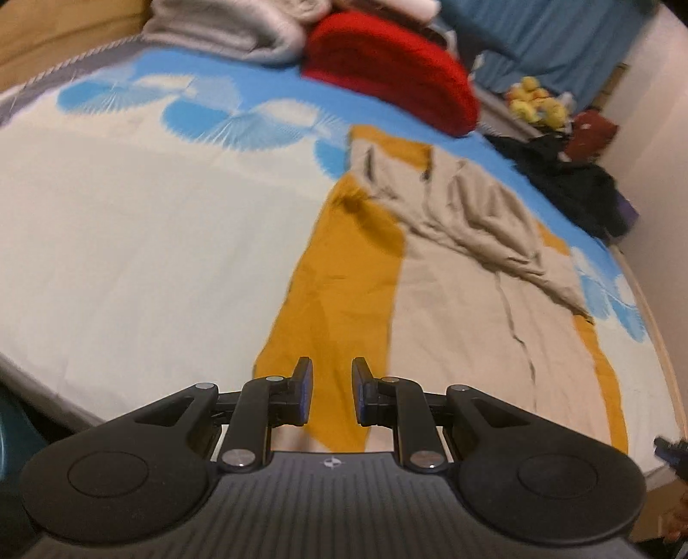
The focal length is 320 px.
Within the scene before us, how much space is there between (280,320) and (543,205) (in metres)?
1.041

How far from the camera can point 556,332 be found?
45.0cm

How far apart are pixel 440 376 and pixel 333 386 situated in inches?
4.65

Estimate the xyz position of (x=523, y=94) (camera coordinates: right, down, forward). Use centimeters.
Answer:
(101.5, -104.6, 127.0)

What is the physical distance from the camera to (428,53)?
28.56 inches

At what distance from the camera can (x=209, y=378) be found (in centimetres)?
24.1

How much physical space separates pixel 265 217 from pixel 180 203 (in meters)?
0.110

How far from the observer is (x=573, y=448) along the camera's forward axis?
2.03 inches

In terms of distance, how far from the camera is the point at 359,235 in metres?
0.409

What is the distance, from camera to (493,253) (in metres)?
0.475

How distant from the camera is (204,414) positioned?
0.079 m

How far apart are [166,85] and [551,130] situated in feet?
5.982

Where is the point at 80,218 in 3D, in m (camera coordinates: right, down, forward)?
(-0.301, -0.082, 0.280)

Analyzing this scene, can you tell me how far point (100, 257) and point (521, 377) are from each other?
51.4 cm

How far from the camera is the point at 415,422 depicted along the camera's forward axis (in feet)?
0.248

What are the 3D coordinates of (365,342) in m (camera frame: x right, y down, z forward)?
(0.028, 0.052, 0.303)

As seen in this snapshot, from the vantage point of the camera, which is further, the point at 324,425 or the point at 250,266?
the point at 250,266

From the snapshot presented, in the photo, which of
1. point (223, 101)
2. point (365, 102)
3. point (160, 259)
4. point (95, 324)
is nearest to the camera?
point (95, 324)

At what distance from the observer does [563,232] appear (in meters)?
0.840

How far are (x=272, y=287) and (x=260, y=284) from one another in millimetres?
13

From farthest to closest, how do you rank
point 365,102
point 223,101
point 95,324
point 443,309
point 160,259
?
point 365,102, point 223,101, point 443,309, point 160,259, point 95,324

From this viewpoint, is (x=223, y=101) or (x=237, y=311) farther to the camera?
(x=223, y=101)

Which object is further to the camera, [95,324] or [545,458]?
[95,324]
